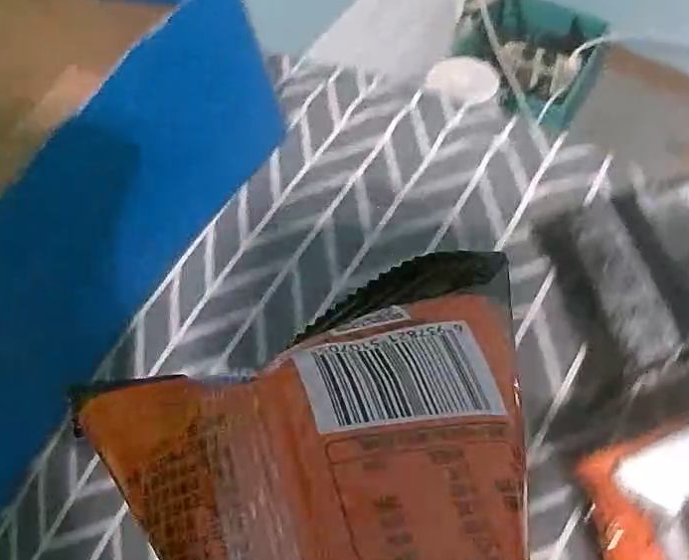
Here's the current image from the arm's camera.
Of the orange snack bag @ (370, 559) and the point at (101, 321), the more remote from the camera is the point at (101, 321).
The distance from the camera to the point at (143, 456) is 8.8 centimeters.
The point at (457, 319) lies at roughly 11.3 centimeters from the camera.
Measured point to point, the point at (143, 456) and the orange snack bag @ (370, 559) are 3.8 centimeters apart.
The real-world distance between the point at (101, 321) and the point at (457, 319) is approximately 20.2 centimeters.
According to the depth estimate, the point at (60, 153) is 20.5 centimeters from the camera.
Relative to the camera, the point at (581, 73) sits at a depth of 118.6 centimeters.
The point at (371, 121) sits 32.5 centimeters from the camera.
